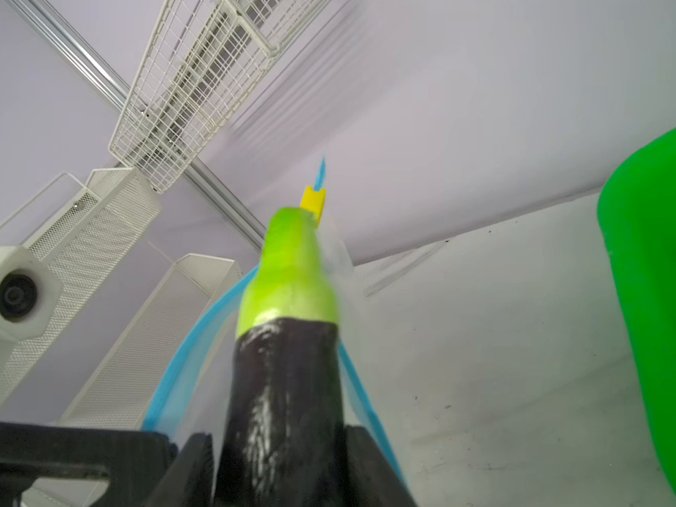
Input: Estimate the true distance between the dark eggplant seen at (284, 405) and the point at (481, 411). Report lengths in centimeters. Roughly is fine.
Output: 31 cm
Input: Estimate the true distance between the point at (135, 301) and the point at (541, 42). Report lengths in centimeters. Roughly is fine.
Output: 57 cm
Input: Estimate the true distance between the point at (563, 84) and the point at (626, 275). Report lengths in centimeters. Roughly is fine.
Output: 23 cm
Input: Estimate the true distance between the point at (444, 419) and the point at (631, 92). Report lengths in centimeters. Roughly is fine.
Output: 33 cm
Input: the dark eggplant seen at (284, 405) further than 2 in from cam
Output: yes
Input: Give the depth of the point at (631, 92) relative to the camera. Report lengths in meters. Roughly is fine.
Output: 0.37 m
